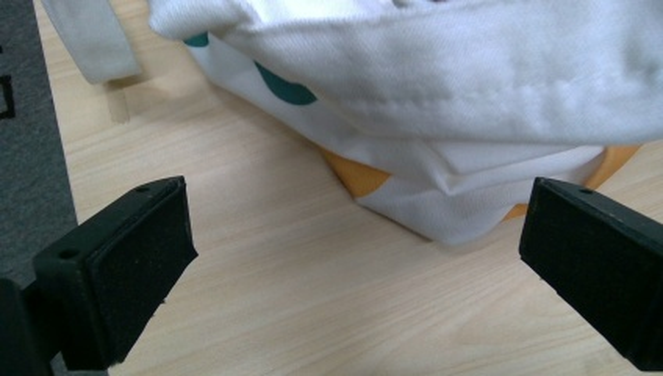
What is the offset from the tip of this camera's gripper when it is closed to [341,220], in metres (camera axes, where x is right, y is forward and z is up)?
(-0.005, 0.058, -0.014)

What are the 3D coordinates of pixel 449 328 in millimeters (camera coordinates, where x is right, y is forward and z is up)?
(56, 159, -66)

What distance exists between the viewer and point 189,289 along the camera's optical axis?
0.161 metres

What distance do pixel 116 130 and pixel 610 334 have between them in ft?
0.691

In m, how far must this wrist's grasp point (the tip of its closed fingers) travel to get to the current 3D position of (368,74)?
0.039

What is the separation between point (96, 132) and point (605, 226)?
21.3 centimetres

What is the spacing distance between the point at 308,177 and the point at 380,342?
0.086 m

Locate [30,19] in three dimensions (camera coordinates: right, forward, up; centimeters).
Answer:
(-83.9, 94.2, 46.9)

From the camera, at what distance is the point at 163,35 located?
0.091m

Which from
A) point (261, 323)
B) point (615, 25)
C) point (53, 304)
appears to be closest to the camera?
point (53, 304)

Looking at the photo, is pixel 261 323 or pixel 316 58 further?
pixel 261 323

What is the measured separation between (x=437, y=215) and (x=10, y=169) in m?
1.090

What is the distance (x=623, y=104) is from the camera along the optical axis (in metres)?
0.085

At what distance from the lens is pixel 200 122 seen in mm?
179

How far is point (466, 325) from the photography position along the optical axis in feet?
0.524

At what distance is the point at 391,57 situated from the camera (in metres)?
0.085

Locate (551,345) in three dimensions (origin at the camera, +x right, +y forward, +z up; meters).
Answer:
(0.103, 0.158, -0.074)

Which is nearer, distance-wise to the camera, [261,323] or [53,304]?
[53,304]

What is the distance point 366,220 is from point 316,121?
0.184 feet

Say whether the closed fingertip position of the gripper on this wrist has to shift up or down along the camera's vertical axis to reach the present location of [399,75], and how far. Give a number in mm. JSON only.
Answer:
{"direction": "up", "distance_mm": 31}

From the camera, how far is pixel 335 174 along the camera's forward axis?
0.572ft

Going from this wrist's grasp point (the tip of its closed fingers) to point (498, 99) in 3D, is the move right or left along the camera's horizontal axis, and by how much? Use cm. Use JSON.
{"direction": "right", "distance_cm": 3.4}

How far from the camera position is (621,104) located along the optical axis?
8.5cm

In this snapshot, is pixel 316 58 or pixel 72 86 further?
pixel 72 86

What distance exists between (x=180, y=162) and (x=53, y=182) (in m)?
0.903

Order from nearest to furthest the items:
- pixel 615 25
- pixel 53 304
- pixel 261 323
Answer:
pixel 53 304, pixel 615 25, pixel 261 323

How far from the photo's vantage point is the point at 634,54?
0.080m
